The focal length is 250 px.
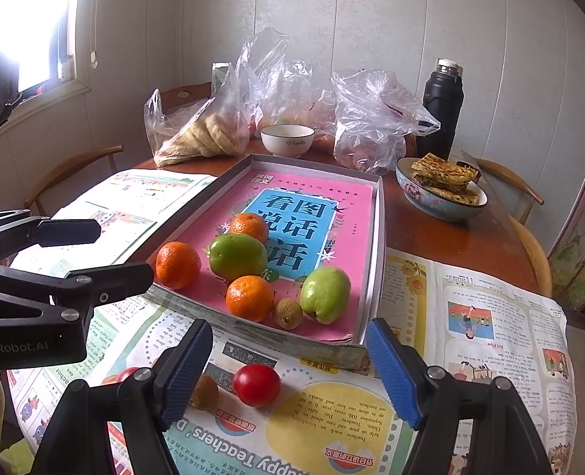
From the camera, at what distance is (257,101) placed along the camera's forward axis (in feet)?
1.693

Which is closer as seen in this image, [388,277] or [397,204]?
[388,277]

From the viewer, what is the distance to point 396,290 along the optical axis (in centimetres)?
24.6

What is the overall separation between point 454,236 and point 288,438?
0.355 metres

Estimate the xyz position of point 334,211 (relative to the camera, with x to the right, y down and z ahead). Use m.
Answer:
(0.058, -0.035, 0.341)

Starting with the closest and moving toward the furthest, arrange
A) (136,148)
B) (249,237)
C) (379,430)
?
(379,430)
(249,237)
(136,148)

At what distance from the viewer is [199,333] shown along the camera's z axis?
0.100 meters

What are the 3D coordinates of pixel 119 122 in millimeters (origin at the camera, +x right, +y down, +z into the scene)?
(-815, -567, 909)

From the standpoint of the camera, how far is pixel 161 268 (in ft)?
0.649

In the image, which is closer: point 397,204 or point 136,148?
point 397,204

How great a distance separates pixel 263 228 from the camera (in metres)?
0.255

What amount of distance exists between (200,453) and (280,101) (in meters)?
0.609

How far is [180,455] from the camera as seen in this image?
0.362 ft

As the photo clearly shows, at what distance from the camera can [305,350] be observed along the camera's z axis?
169 mm

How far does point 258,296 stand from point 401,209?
0.976 ft

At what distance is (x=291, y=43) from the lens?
0.936 metres

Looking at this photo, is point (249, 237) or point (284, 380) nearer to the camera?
point (284, 380)

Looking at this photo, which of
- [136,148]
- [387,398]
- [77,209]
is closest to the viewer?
[387,398]

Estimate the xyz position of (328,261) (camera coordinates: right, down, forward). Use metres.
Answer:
(0.037, 0.025, 0.261)

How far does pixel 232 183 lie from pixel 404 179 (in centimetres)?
27.4

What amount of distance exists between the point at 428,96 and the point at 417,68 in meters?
0.569

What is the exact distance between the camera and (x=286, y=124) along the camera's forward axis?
556 millimetres

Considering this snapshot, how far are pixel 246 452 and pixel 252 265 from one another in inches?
5.97
